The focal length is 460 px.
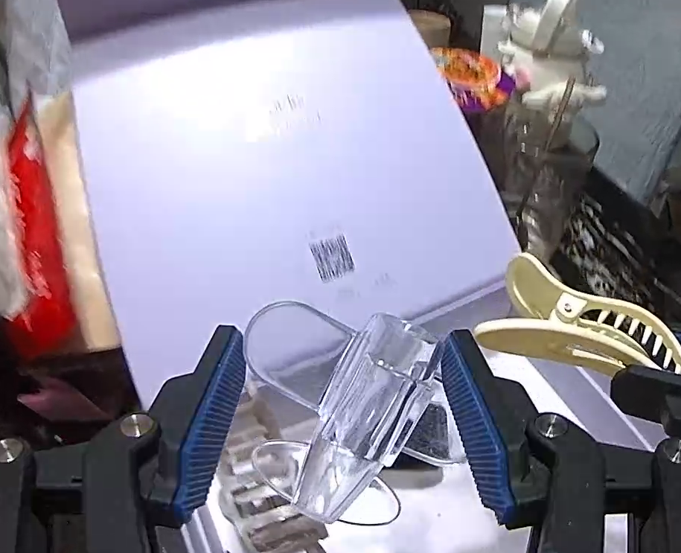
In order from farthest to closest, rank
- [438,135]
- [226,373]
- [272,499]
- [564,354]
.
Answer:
[438,135]
[272,499]
[564,354]
[226,373]

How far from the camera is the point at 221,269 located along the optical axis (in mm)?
216

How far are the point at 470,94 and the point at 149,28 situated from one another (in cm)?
24.2

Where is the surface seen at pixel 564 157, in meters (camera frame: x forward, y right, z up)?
(0.262, 0.145, 0.073)

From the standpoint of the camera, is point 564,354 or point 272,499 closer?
point 564,354

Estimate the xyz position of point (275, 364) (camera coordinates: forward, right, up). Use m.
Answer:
(0.216, -0.031, -0.042)

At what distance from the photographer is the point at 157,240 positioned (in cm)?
21.0

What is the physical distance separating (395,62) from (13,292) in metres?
0.261

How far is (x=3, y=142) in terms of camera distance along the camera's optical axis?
20.9 centimetres

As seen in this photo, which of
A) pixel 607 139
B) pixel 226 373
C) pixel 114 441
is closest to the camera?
pixel 114 441

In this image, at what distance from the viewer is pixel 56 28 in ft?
0.828

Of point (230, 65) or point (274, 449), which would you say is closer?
point (274, 449)

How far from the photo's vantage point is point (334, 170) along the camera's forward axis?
0.238 m

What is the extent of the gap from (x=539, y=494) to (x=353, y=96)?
0.232m

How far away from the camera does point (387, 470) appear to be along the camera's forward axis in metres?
0.233

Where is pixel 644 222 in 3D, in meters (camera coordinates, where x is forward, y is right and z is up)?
(0.376, 0.299, 0.043)

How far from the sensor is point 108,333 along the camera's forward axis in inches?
8.20

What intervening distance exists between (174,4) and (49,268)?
17.3 centimetres

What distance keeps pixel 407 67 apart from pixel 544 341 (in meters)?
0.202

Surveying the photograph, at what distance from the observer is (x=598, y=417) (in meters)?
0.229

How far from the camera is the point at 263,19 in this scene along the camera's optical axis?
0.806 feet

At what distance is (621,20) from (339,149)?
62.6 centimetres

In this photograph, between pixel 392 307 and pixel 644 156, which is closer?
pixel 392 307
